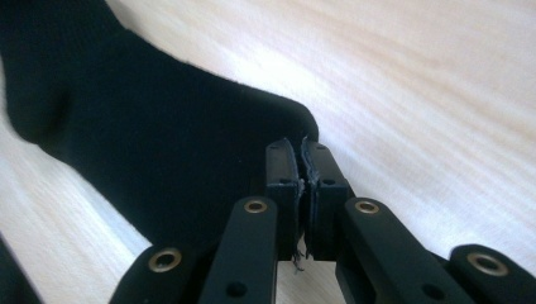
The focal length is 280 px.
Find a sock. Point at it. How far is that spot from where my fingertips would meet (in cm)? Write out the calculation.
Where the fingertips would meet: at (289, 167), depth: about 11.2 cm
Sock: at (162, 131), depth: about 15.8 cm
Ahead = object depth - fingertip depth = 15.8 - 11.2 = 4.6 cm
Right of the fingertips: about -6.9 cm
Down from the fingertips: about -1.8 cm
Straight-line distance = sqrt(ahead^2 + right^2 + down^2) = sqrt(4.6^2 + (-6.9)^2 + (-1.8)^2) = 8.5 cm
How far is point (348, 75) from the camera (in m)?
0.19
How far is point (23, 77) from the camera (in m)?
0.18
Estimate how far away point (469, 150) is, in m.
0.16
